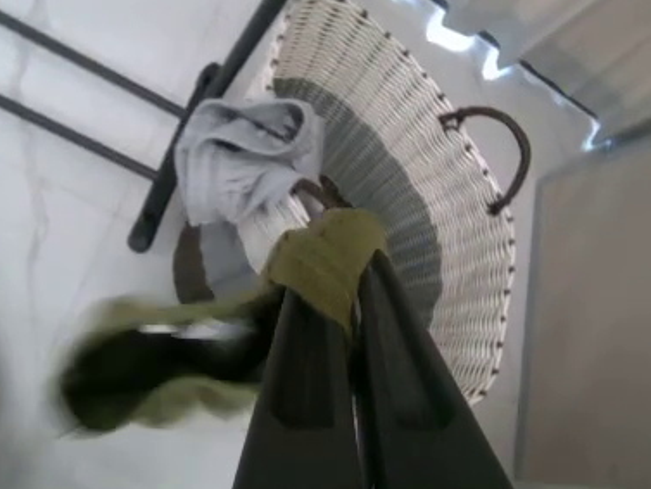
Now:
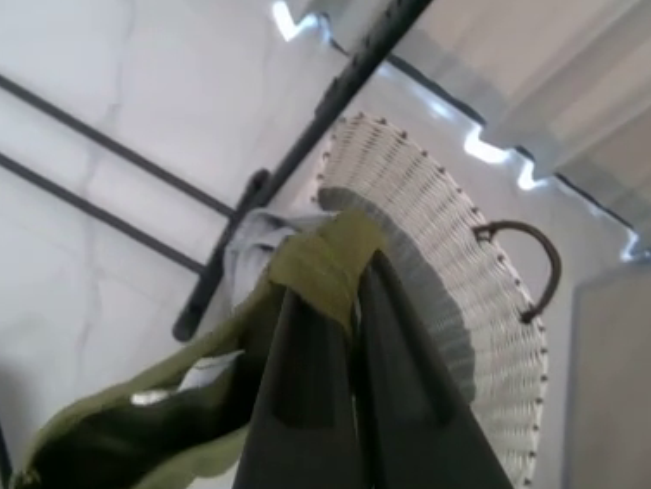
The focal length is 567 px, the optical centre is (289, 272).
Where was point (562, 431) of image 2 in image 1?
[523, 316]
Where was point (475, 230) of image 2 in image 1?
[442, 119]
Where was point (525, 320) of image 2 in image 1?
[493, 211]
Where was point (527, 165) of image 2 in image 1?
[492, 52]
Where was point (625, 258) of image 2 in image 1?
[587, 148]
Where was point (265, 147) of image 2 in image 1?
[214, 40]
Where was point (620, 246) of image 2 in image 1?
[583, 136]
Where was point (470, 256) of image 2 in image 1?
[436, 147]
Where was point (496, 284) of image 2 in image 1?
[463, 175]
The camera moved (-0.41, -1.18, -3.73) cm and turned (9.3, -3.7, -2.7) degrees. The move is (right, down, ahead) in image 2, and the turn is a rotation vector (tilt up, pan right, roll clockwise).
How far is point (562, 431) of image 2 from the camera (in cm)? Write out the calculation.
In image 1: (523, 316)
Lens distortion: small
Without the rotation = (523, 316) rotated by (-9.3, 3.7, 2.7) degrees = (570, 426)
Shift in x = 570 - 562 = 8 px, too small to triangulate
Estimated depth: about 129.1 cm
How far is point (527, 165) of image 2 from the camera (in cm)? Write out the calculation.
In image 1: (492, 52)
Lens distortion: small
Without the rotation = (492, 52) rotated by (-9.3, 3.7, 2.7) degrees = (532, 159)
Shift in y = 159 - 165 = -6 px, too small to triangulate
Estimated depth: about 156.7 cm
